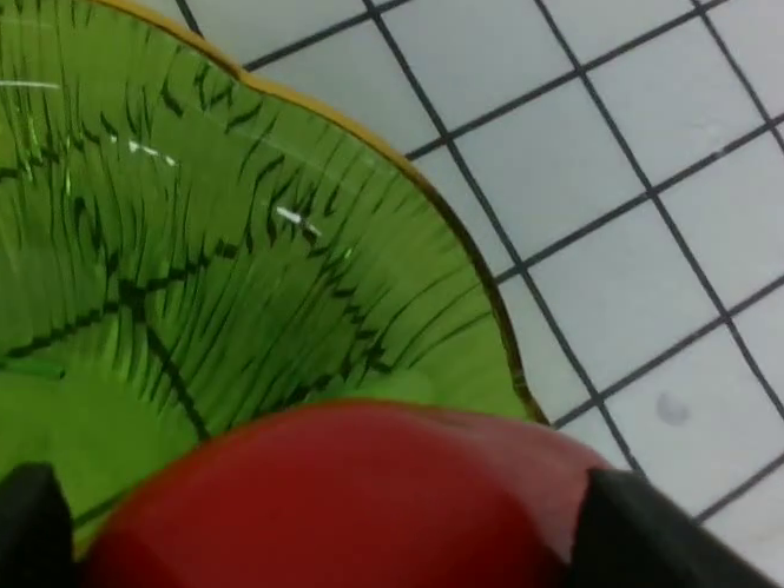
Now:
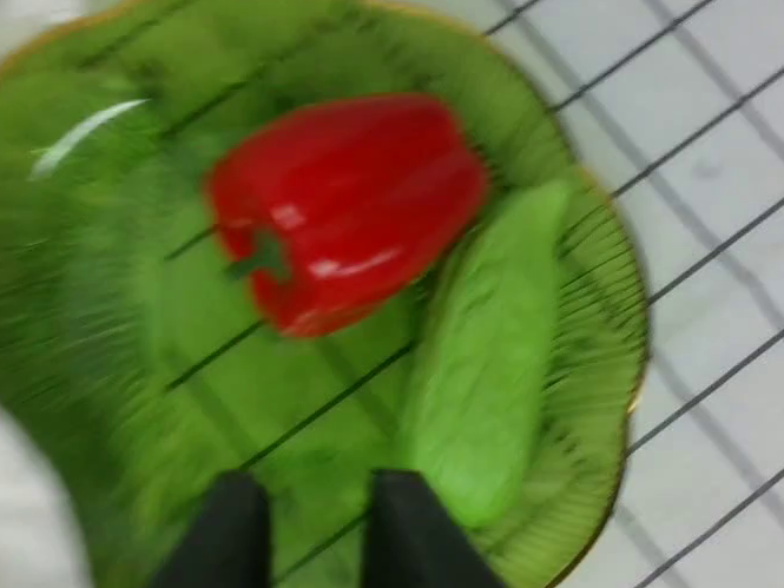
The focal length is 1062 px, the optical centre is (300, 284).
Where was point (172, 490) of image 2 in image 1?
out of view
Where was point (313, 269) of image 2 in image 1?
hidden
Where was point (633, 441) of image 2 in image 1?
out of view
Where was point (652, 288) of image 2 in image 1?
hidden
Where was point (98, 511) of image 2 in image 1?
out of view
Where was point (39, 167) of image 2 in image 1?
out of view
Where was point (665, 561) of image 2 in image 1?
out of view
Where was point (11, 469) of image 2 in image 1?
out of view
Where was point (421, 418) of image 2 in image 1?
out of view
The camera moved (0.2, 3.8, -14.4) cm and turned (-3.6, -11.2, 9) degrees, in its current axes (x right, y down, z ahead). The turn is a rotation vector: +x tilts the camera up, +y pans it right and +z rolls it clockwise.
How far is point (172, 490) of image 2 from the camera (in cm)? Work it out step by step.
Same point in image 1: out of view, so can't triangulate
Depth ~ 36.9 cm
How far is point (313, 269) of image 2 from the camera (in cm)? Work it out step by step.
Same point in image 1: hidden, so can't triangulate
Depth ~ 32.1 cm
